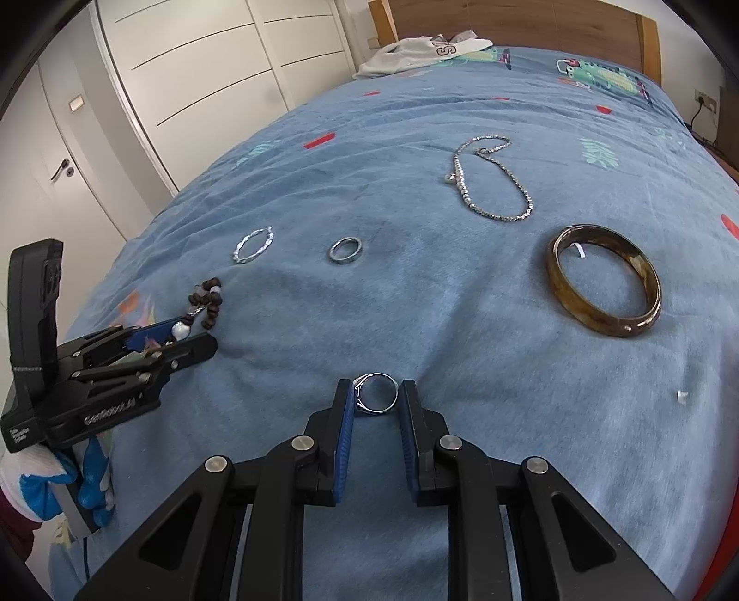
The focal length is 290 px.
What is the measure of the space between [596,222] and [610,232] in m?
0.020

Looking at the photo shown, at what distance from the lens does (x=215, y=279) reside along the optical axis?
193 millimetres

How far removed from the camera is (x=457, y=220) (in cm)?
16.5

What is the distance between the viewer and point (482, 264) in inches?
5.61

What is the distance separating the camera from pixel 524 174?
18.5 cm

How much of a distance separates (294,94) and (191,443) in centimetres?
157.9

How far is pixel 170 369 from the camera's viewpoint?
139mm

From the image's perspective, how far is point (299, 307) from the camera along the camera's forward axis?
15.9 cm

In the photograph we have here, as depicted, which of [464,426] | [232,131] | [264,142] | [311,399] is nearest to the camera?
[464,426]

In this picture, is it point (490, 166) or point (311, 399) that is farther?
point (490, 166)

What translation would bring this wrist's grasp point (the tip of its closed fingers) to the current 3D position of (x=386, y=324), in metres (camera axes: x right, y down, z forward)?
(0.004, -0.032, 0.008)

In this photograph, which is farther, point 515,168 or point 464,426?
point 515,168

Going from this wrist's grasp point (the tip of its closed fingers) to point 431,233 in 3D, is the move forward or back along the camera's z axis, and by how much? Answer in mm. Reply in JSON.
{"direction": "forward", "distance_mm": 35}

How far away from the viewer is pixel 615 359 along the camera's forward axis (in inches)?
3.59

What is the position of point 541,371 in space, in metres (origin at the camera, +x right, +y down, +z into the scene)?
(0.067, 0.023, 0.101)

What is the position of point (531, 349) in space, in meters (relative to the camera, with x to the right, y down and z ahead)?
(0.066, 0.014, 0.108)

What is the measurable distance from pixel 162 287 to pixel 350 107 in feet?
1.576

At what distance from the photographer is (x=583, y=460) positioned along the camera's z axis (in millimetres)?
75

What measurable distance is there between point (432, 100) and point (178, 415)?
52.6 centimetres

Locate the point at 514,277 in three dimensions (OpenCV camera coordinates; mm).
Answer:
(70, -19, 133)

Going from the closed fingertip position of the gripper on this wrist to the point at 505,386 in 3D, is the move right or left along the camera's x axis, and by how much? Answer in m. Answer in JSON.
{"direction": "right", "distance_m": 0.050}

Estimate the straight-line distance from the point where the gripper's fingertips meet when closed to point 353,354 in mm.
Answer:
22

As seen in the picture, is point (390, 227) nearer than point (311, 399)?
No

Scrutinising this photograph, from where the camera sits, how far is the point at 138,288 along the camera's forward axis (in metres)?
0.258

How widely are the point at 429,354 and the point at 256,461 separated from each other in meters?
0.081

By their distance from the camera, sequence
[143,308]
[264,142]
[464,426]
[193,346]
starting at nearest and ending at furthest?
1. [464,426]
2. [193,346]
3. [143,308]
4. [264,142]

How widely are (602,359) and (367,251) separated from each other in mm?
140
